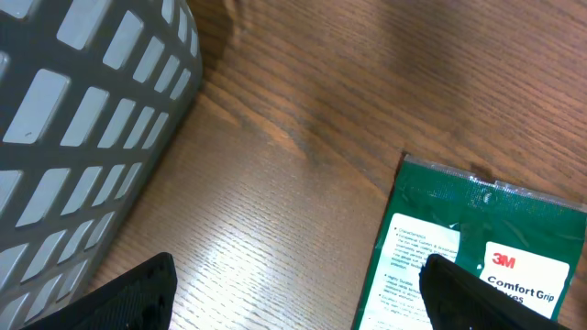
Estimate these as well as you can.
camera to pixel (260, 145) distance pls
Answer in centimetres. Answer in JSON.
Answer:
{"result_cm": 23.6}
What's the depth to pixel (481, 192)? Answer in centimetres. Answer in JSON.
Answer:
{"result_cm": 22.0}
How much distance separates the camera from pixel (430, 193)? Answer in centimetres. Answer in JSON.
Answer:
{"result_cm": 22.2}
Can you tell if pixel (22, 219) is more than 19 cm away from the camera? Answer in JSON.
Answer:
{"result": false}
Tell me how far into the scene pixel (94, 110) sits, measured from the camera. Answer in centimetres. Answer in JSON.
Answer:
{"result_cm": 12.2}
